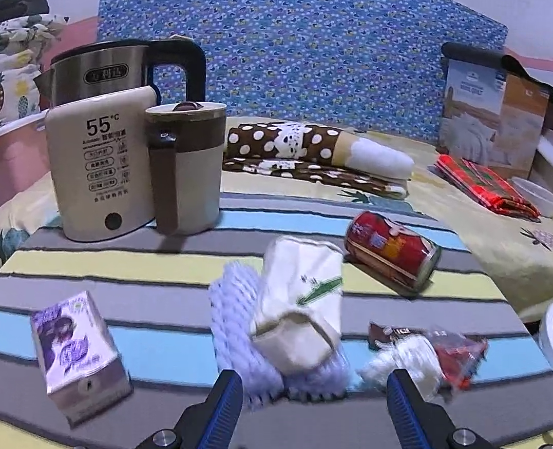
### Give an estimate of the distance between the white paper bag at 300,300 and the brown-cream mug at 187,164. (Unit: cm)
18.4 cm

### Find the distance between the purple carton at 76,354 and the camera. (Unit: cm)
14.4 cm

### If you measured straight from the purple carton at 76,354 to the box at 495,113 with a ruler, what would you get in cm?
134.7 cm

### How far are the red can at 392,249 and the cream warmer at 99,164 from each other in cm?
30.0 cm

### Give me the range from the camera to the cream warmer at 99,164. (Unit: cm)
28.9 cm

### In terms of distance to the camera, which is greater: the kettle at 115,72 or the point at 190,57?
The point at 190,57

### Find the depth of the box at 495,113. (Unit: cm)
95.8 cm

